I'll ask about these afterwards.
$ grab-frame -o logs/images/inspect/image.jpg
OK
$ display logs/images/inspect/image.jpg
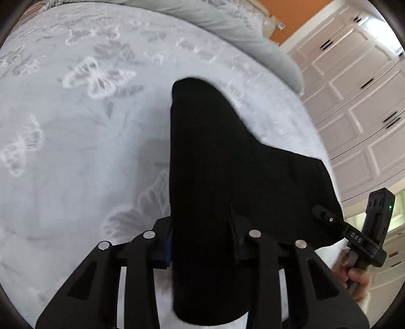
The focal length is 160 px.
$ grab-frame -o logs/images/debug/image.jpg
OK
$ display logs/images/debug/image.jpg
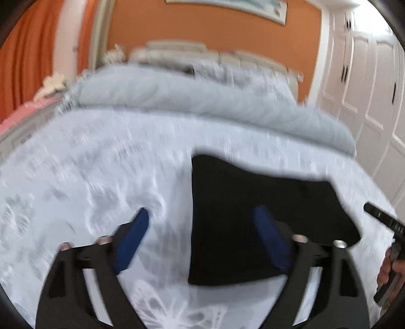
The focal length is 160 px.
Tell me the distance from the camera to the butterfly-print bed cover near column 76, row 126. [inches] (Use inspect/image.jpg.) 5.2 in.
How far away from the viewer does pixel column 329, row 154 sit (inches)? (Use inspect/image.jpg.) 43.0 in.
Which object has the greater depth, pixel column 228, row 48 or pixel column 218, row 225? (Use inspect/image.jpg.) Pixel column 228, row 48.
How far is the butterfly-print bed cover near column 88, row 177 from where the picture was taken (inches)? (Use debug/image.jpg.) 10.0 in.
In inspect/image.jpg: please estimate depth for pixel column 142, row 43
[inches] 10.1 in.
